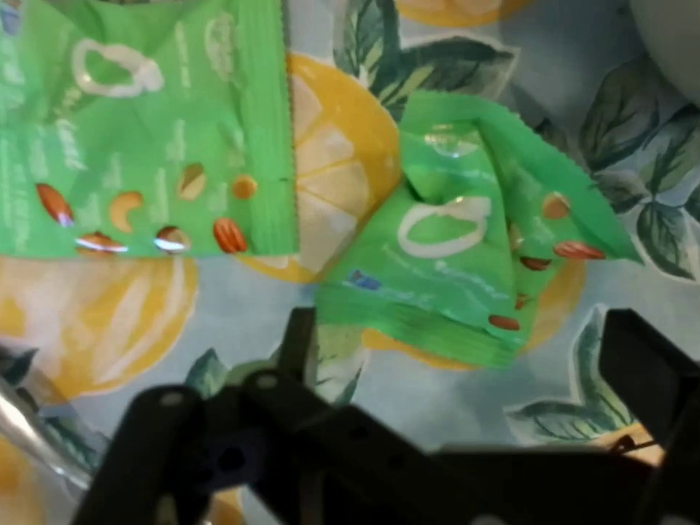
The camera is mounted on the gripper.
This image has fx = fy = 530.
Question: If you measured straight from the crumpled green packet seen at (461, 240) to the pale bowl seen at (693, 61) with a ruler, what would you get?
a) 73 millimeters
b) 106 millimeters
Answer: a

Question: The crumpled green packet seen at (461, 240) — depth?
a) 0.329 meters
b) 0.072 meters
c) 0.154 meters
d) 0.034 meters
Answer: c

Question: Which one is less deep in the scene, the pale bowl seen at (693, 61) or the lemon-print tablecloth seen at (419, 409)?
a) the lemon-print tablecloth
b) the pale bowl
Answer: b

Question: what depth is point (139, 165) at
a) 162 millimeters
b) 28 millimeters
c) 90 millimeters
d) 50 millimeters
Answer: a

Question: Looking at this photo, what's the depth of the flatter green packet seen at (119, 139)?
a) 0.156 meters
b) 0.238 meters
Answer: a

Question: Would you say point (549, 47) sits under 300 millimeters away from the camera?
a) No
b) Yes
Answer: b

